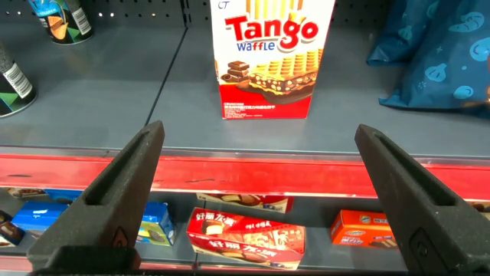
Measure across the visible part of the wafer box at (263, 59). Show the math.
True span ~ 9.8 cm
Edge pixels: (214, 59), (321, 59)
Span in pixels = 321 - 214 = 107 px
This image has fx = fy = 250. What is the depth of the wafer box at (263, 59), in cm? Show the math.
Depth = focal length * true span / span in pixels = 250 * 9.8 / 107 = 22.9 cm
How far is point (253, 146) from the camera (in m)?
0.257
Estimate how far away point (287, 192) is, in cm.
25.5
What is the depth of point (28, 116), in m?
0.288
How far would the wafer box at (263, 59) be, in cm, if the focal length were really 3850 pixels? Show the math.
Depth = focal length * true span / span in pixels = 3850 * 9.8 / 107 = 352.6 cm
